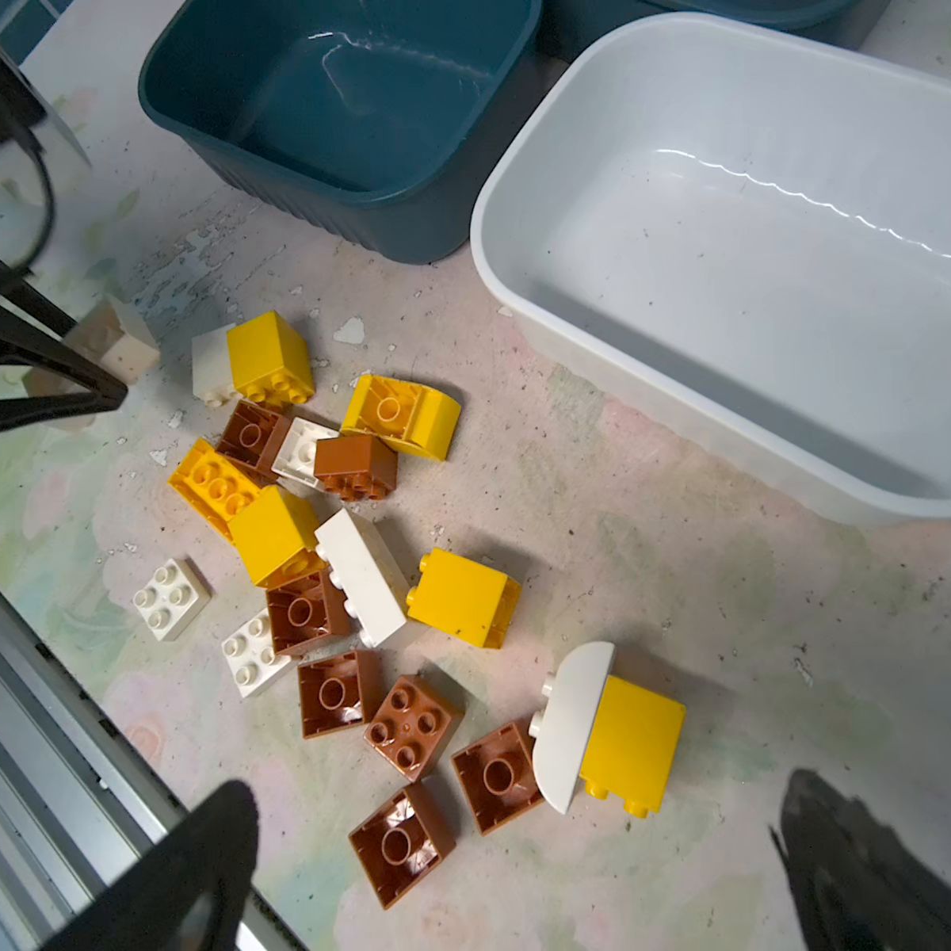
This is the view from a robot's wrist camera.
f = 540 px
Question: To move the yellow brick at pixel <636, 724> to the centre of the picture, should it be slid left or right?
Options: right | left
Answer: left

Question: Measuring x from the photo's centre, increasing to the right, is the yellow brick at pixel <636, 724>'s horizontal error negative or positive?
Options: negative | positive
Answer: positive

Question: Does dragging the white tub at pixel <848, 262> leftward take it away from the middle of the image?
Options: yes | no
Answer: no

